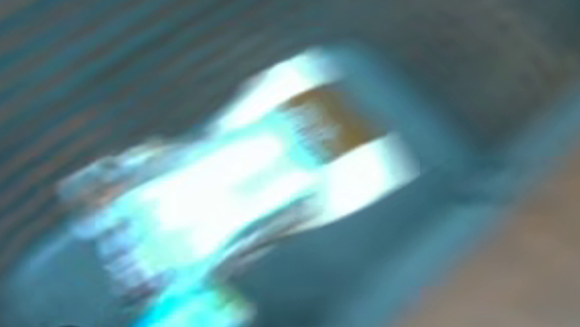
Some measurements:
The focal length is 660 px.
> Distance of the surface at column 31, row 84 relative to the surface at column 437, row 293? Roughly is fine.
Approx. 33 cm
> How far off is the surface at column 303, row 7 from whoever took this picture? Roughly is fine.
Approx. 56 cm
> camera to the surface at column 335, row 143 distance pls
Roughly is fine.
Approx. 54 cm
